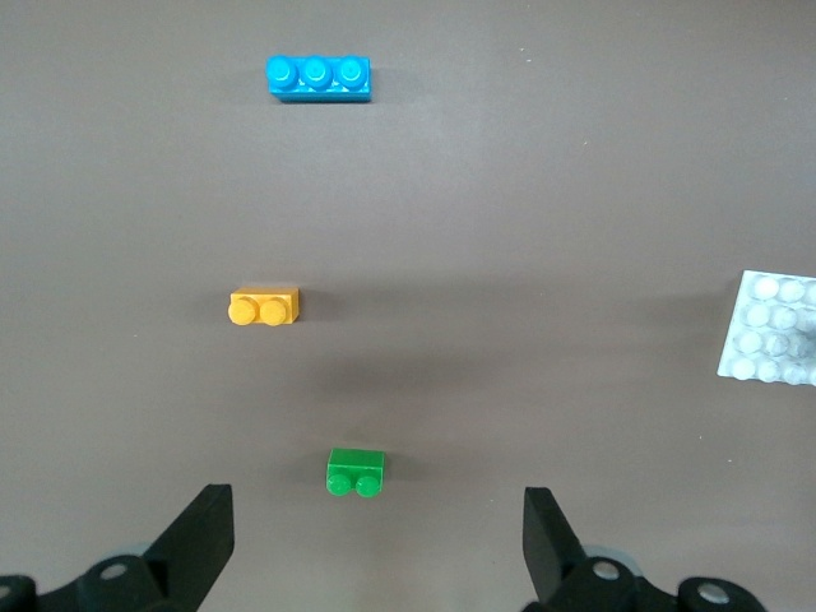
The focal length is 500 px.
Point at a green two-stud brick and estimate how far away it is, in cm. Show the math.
Position in the image: (352, 468)
Edge pixels: (327, 471), (383, 474)
Size in pixels = √((383 − 327)² + (474 − 471)²) = 56 px
True size ≈ 6.3 cm
Distance = focal length × true size / size in pixels = 500 × 6.3 / 56 = 56.2 cm
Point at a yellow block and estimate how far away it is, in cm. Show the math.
Position in the image: (253, 305)
Edge pixels: (230, 305), (297, 307)
Size in pixels = √((297 − 230)² + (307 − 305)²) = 67 px
True size ≈ 6.6 cm
Distance = focal length × true size / size in pixels = 500 × 6.6 / 67 = 49.3 cm
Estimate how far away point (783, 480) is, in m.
0.62
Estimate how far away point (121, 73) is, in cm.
48.5
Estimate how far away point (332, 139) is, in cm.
50.8
